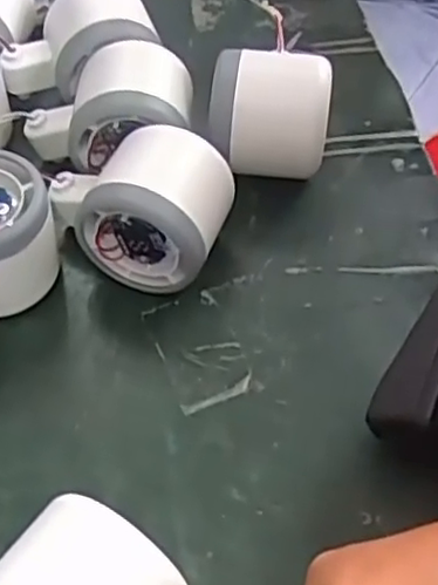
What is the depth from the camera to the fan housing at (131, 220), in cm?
34.7
